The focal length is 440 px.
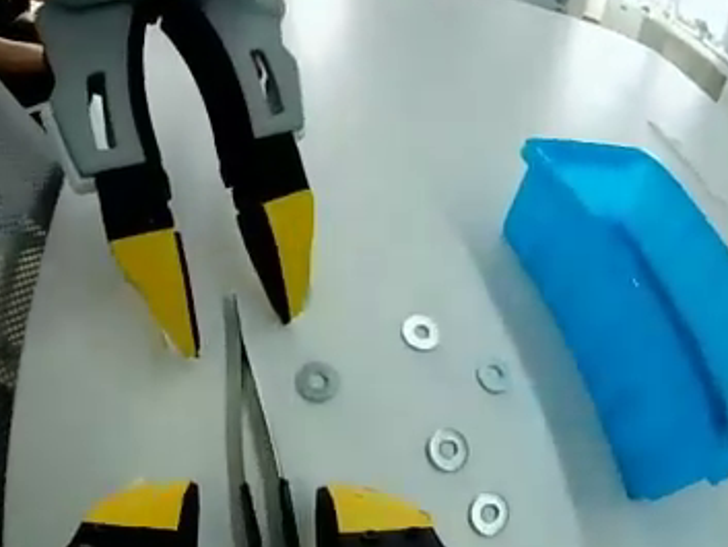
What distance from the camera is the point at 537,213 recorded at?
0.637 feet

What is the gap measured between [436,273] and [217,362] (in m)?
0.104

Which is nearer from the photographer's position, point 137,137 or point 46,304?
point 137,137

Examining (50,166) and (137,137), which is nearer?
(137,137)

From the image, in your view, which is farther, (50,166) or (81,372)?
(50,166)

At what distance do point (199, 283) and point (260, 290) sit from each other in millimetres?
26

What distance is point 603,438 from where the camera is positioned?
0.521 ft

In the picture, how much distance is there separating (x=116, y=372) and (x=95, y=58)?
111 mm

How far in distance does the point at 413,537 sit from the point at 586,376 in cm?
12.8

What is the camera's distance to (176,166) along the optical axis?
0.218m

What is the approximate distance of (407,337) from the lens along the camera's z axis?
0.173m

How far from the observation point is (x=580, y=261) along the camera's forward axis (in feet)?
0.563

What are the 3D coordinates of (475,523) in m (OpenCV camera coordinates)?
(0.043, 0.083, 0.130)

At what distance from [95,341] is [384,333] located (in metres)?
0.114

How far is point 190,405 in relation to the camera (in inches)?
5.41

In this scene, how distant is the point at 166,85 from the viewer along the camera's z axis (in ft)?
0.910

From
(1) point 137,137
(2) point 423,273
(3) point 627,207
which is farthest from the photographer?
(3) point 627,207

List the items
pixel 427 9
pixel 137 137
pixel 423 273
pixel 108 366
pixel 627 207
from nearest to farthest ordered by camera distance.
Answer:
pixel 137 137 < pixel 108 366 < pixel 423 273 < pixel 627 207 < pixel 427 9

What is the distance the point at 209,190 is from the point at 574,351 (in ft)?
0.632

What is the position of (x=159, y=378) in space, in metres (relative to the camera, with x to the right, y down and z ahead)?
(-0.072, 0.038, 0.141)

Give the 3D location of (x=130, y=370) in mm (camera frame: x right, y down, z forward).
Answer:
(-84, 36, 140)

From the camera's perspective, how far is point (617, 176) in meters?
0.230

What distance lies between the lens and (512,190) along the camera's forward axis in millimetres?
254
